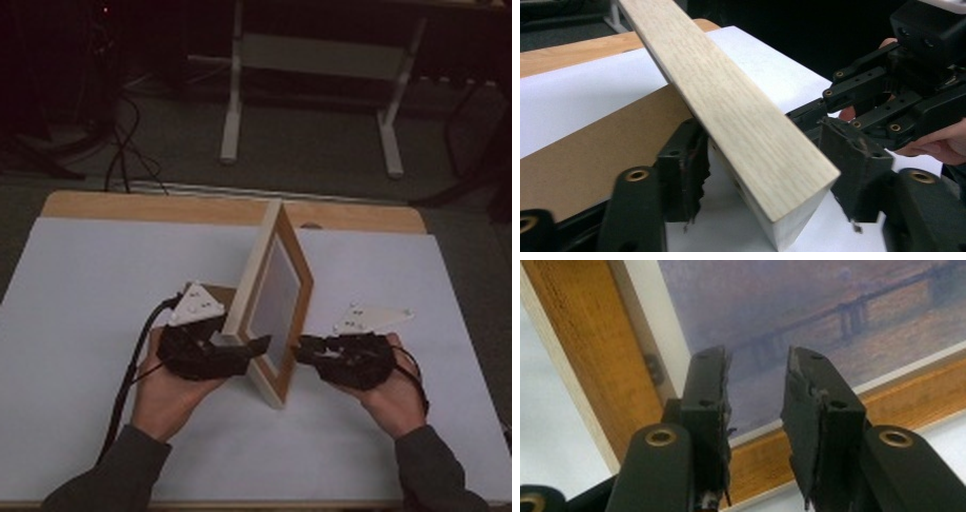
closest between the hazy bridge at (854, 311) and the spot at (848, 464): The spot at (848, 464)
range to the spot at (784, 505): 7.5 inches
the spot at (848, 464) → the hazy bridge at (854, 311) length: 3.9 inches
the spot at (824, 262) ↔ the spot at (878, 380) distance: 2.7 inches
estimated depth of the spot at (737, 323): 4.8 inches
the spot at (878, 380) or the spot at (586, 438) nearer camera: The spot at (878, 380)
more remote of the spot at (824, 262) and the spot at (668, 434): The spot at (824, 262)
